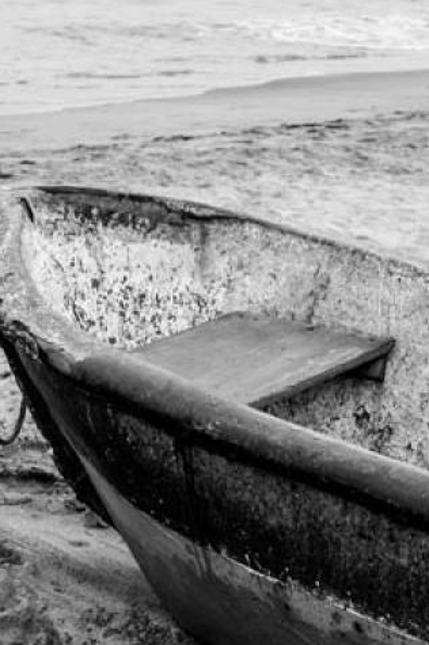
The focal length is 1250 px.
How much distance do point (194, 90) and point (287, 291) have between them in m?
7.81

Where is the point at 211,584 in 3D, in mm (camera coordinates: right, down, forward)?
(-9, 673, 3181)

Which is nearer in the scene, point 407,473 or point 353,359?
point 407,473

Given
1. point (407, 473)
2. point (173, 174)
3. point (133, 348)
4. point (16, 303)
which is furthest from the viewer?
point (173, 174)

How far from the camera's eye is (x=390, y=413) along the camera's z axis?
4.14 m

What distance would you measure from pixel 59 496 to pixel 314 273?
47.7 inches

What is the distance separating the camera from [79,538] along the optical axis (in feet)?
13.7

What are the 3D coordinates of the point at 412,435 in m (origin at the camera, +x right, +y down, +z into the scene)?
(0.65, 0.37, 4.08)

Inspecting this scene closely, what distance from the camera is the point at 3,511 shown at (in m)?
4.30

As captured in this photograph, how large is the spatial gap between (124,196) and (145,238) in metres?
0.17

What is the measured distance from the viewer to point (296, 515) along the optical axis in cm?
275

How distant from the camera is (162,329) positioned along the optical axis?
464cm

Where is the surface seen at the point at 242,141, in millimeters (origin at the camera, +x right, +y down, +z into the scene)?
(209, -1346, 9442)

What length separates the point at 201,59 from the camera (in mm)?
13773

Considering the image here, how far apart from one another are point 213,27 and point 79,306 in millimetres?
11549

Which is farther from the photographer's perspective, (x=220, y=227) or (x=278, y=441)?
(x=220, y=227)

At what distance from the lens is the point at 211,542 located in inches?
120

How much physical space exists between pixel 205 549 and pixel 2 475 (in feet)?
5.46

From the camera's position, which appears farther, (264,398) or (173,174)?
(173,174)

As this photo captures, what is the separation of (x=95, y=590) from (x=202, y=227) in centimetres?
149

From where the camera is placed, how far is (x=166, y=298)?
4.68 m

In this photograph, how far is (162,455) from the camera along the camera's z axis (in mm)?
3034

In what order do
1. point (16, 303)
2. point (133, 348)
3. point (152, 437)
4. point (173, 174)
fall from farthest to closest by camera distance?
point (173, 174) → point (133, 348) → point (16, 303) → point (152, 437)
